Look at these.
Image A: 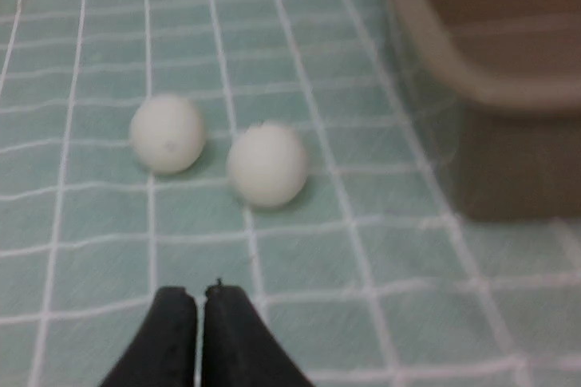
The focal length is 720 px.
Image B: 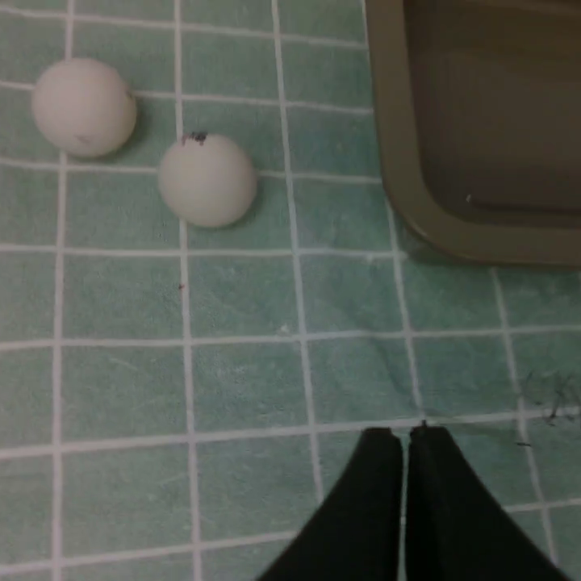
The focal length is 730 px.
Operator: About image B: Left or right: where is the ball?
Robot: left
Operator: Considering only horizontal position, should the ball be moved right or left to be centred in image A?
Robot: right
